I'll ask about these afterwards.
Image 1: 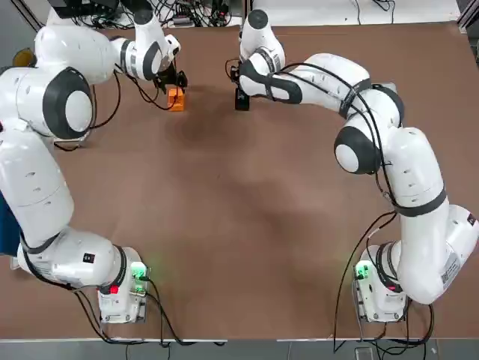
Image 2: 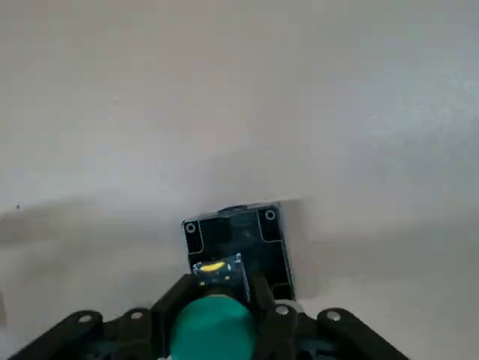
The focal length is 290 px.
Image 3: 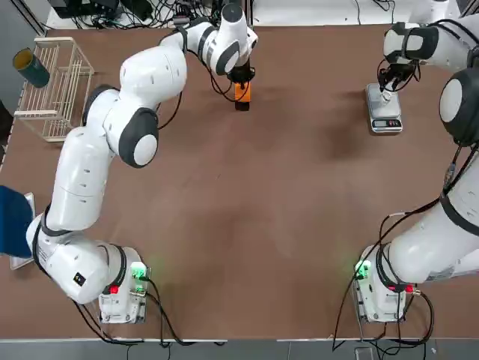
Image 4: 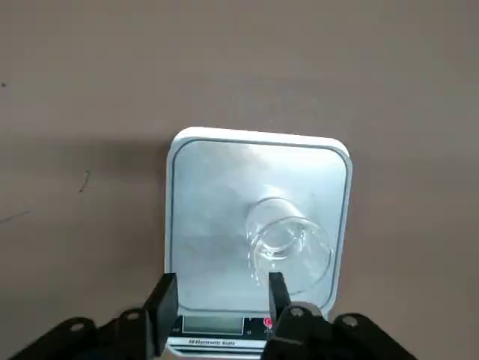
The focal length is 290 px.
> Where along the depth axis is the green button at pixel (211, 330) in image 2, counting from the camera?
4.6in
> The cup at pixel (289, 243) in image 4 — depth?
9.4in
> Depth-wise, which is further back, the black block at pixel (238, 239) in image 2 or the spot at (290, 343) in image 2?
The black block at pixel (238, 239) in image 2
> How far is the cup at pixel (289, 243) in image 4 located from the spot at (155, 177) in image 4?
5.0in
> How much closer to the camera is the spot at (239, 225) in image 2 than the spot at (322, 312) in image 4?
1.9in
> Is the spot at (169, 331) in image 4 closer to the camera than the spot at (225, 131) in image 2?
Yes
